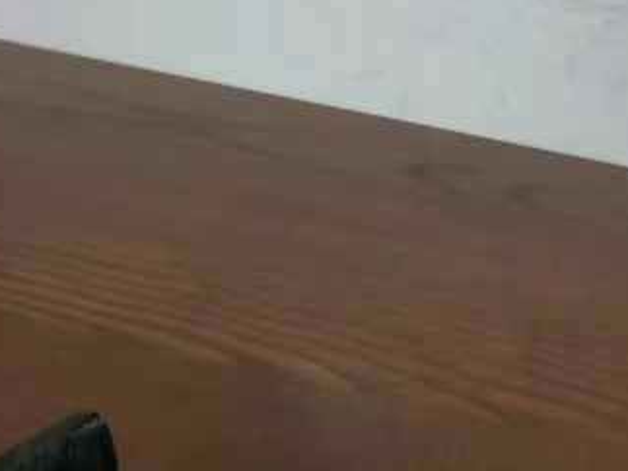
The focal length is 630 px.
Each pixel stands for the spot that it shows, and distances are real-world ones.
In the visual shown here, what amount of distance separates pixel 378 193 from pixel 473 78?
0.551 ft

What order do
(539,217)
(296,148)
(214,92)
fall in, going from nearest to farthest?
(539,217), (296,148), (214,92)

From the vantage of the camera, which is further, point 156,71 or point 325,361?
point 156,71

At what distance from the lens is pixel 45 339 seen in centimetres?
34.2

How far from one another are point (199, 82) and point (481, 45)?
0.275 m

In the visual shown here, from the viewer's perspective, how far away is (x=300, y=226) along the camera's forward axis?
444 millimetres

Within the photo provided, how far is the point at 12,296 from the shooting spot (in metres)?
0.366

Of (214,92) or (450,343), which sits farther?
(214,92)

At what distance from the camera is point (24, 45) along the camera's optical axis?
671 millimetres

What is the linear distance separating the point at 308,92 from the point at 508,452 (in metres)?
0.416

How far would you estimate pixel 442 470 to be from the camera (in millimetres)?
287

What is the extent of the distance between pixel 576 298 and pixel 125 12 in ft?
1.596

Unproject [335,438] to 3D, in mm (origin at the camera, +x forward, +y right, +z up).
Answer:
(299, 11, -95)

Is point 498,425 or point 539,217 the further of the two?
point 539,217

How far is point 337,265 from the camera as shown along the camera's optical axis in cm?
41.0

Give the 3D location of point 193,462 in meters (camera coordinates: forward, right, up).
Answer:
(0.285, -0.050, -0.098)

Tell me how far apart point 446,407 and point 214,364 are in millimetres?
119

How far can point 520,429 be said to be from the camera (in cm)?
30.8

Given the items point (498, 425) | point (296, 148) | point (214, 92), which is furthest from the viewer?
point (214, 92)

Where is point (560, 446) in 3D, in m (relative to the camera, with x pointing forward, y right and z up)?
(0.300, 0.122, -0.105)

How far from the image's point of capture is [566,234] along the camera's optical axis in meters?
0.465

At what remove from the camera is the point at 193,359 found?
33.5 cm

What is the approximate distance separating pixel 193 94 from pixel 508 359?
40.0cm
